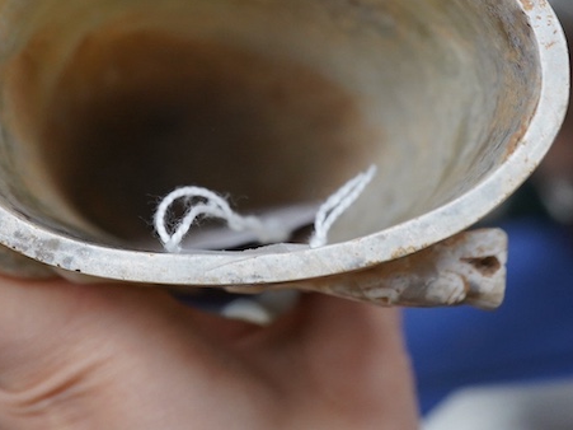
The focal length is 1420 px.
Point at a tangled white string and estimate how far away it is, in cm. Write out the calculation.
Position in the image: (249, 221)
Opposite edges: (153, 221), (358, 196)
Apparent size = sqrt((358 - 153)**2 + (221 - 196)**2) = 207 px
Physical size ~ 3.8 cm
Distance from the camera = focal length * physical size / apparent size = 1420 * 3.8 / 207 = 26.1 cm
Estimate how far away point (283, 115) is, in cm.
31.9
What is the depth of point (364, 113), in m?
0.31
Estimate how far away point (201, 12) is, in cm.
30.0
